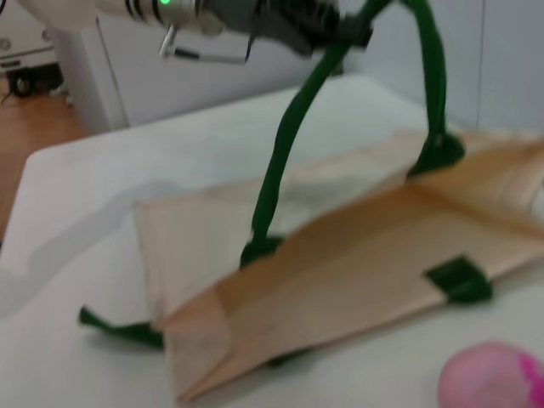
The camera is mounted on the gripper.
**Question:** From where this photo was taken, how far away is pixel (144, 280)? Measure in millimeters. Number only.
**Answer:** 491

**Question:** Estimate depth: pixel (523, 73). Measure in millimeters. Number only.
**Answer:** 563

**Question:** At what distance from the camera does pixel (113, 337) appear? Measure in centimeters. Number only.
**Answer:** 43.0

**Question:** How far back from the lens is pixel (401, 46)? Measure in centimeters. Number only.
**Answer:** 76.8

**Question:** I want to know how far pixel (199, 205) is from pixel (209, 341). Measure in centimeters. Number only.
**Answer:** 22.9

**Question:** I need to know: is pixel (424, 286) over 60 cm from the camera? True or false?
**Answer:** false

